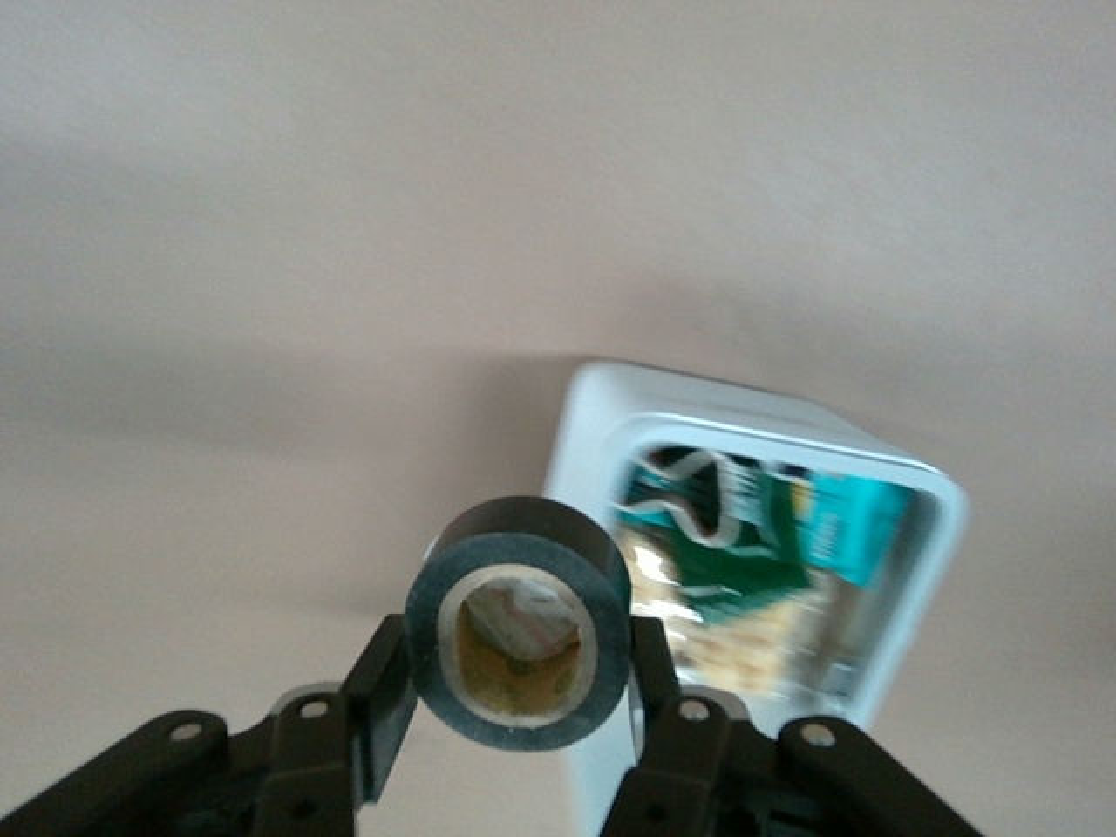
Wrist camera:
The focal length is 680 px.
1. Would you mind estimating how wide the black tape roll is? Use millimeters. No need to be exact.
That'd be about 46 mm.
